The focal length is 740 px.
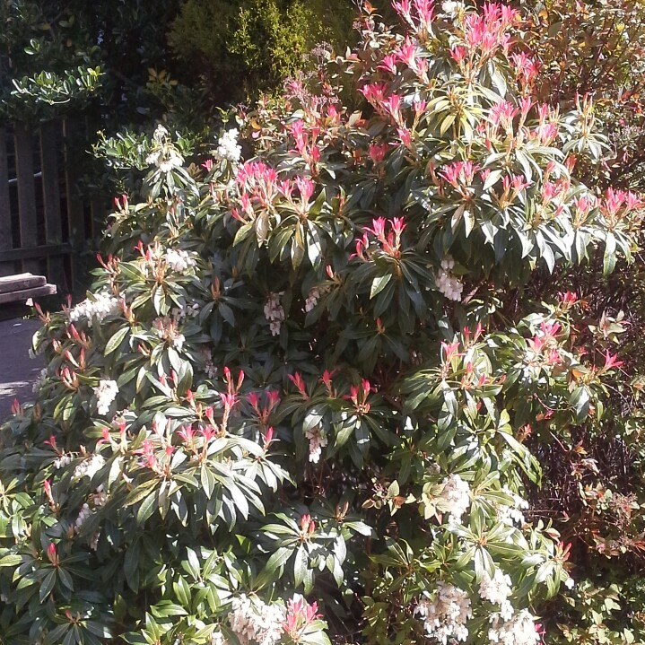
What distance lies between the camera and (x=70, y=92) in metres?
4.98

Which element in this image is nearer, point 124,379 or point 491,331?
point 124,379

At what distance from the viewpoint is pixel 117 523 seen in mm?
2051

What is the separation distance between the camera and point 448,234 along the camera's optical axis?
210 cm

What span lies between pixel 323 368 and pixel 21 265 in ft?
14.8

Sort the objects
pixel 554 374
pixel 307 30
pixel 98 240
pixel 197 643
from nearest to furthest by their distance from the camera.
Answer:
pixel 197 643, pixel 554 374, pixel 307 30, pixel 98 240

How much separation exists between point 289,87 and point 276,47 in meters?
0.62

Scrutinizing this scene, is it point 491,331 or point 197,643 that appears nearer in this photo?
point 197,643

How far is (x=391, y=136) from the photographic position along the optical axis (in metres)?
2.42

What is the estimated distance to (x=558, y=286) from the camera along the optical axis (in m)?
3.09

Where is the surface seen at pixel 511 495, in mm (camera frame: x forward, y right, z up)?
(2338, 598, -547)

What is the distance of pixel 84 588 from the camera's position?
216cm

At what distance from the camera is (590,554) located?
311 centimetres

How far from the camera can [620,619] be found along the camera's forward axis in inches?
120

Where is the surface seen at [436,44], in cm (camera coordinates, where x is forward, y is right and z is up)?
(251, 39, 94)

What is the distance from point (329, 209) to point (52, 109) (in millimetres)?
3482

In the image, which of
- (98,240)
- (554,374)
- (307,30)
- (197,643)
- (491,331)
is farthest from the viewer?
(98,240)

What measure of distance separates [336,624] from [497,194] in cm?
157

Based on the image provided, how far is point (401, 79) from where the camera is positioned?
2451 mm

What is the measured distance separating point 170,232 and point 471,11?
1.57m

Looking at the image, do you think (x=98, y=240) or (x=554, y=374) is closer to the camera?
(x=554, y=374)

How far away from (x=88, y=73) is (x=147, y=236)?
2.49 m

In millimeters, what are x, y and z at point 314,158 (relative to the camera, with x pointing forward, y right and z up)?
(2465, -27, 546)
